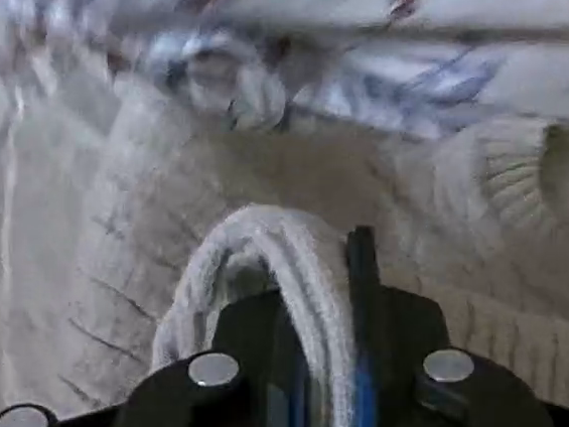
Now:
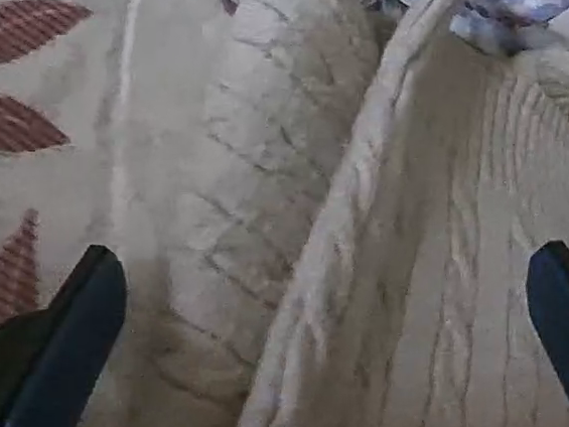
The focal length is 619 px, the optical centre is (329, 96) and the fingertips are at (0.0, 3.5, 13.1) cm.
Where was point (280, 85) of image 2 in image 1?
[123, 258]
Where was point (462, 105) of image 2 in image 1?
[384, 211]
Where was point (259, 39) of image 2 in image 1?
[102, 215]
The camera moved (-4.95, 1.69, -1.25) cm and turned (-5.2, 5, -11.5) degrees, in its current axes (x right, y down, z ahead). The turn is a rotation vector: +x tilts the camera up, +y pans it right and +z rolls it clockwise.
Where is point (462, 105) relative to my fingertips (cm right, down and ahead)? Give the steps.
Same point in image 1: (384, 211)
Lens distortion: small
With the camera's turn undone = (384, 211) rotated by (5.2, -5, 11.5) degrees = (312, 157)
Shift in x = 312 - 462 = -150 px
Pixels from centre = 312 - 329 = -17 px
Depth = (focal length * move right - pixels from centre * move ahead) / shift = (619 * (-4.95) - (-17) * (-1.25)) / (-150) = (-3064.05 - 21.25) / (-150) = -3085.3 / (-150) = 20.6 cm
Right of the camera = (x - centre x) * depth / focal length = (462 - 329) * 20.6 / 619 = 4.4 cm
Down from the camera = (y - centre y) * depth / focal length = (105 - 96) * 20.6 / 619 = 0.3 cm
Offset = (right, down, depth) - fingertips = (4.4, 0.3, 20.6) - (0.0, 3.5, 13.1) = (4.4, -3.2, 7.5) cm
Between the fingers? no
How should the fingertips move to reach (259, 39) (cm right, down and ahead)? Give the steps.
Same point in image 1: (102, 215)
Lens distortion: noticeable, but triangulation still works here
With the camera's turn undone = (102, 215) rotated by (5.2, -5, 11.5) degrees = (27, 107)
Shift in x = 27 - 259 = -232 px
Pixels from centre = 27 - 329 = -302 px
Depth = (focal length * move right - pixels from centre * move ahead) / shift = (619 * (-4.95) - (-302) * (-1.25)) / (-232) = (-3064.05 - 377.5) / (-232) = -3441.55 / (-232) = 14.8 cm
Right of the camera = (x - centre x) * depth / focal length = (259 - 329) * 14.8 / 619 = -1.7 cm
Down from the camera = (y - centre y) * depth / focal length = (39 - 96) * 14.8 / 619 = -1.4 cm
Offset = (right, down, depth) - fingertips = (-1.7, -1.4, 14.8) - (0.0, 3.5, 13.1) = (-1.7, -4.9, 1.7) cm
Between the fingers? no
